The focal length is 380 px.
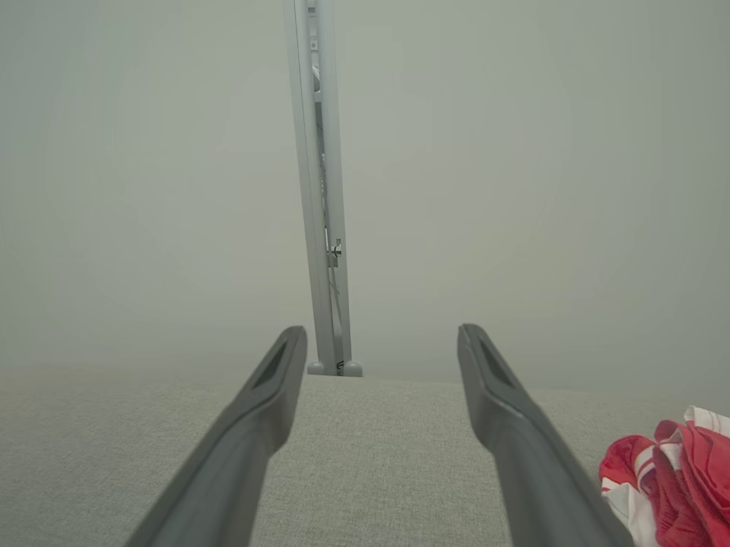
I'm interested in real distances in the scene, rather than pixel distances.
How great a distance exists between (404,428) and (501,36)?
0.605 m

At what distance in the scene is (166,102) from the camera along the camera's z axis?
74.7 cm

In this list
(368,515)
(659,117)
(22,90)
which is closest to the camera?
(368,515)

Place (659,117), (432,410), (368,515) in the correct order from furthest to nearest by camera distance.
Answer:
(659,117) → (432,410) → (368,515)

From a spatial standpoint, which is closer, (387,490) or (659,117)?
(387,490)

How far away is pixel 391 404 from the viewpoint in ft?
1.351

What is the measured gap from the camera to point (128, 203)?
2.639ft

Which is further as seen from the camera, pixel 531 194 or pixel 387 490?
pixel 531 194

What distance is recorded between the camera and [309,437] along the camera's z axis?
1.199ft

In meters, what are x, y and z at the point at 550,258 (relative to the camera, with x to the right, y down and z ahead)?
(0.327, -0.026, 0.653)

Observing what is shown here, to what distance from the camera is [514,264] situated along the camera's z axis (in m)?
0.669

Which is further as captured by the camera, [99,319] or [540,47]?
[99,319]

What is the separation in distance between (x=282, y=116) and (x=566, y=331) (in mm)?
655

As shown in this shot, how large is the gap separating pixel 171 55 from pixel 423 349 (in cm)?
73.3

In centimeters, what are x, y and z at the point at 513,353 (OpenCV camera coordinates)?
(28.4, 15.3, 69.7)

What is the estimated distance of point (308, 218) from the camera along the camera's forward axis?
738mm

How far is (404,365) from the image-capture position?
755mm

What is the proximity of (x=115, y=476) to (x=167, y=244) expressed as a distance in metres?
0.557

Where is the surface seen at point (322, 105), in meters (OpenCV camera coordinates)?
(-0.075, -0.299, 0.695)

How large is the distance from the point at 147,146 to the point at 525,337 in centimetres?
82.8

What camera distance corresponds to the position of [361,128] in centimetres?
68.7

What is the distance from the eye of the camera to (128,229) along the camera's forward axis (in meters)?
0.816

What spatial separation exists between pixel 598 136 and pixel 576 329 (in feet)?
1.078
